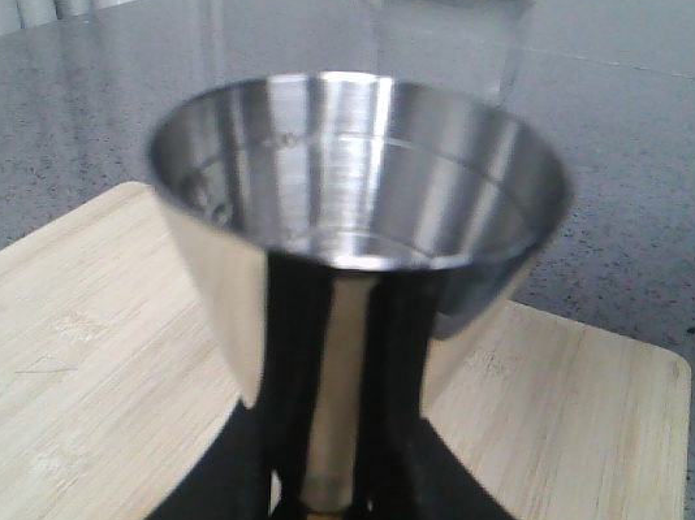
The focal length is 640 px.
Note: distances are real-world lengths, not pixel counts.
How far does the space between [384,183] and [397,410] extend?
4.3cm

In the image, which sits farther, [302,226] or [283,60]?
[283,60]

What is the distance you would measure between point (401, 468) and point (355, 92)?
5.7 centimetres

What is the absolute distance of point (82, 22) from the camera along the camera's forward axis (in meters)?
0.66

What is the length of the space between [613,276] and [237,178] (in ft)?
0.92

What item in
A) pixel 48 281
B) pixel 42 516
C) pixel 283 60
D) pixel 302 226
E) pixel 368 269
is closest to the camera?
pixel 368 269

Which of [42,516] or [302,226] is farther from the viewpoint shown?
[42,516]

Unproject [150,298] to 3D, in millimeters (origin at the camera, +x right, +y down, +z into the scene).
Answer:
(-81, 16, 262)

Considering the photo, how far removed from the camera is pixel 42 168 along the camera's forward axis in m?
0.39

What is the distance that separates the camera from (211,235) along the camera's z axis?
0.200ft

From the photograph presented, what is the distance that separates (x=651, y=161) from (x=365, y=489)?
1.396ft

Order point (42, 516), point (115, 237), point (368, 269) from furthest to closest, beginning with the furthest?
point (115, 237)
point (42, 516)
point (368, 269)

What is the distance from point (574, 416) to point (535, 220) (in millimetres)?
159

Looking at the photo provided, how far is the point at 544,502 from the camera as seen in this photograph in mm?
195

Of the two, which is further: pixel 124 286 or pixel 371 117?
pixel 124 286

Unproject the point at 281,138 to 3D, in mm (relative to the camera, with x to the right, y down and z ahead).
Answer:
(-10, -19, 98)

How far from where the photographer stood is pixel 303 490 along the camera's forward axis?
0.270ft

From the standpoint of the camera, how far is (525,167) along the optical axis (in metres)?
0.09

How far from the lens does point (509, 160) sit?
0.10 m

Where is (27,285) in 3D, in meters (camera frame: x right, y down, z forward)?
(-0.132, 0.010, 0.264)

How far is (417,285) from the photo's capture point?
0.06m

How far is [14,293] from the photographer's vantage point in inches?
10.23

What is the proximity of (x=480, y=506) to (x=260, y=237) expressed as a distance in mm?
48
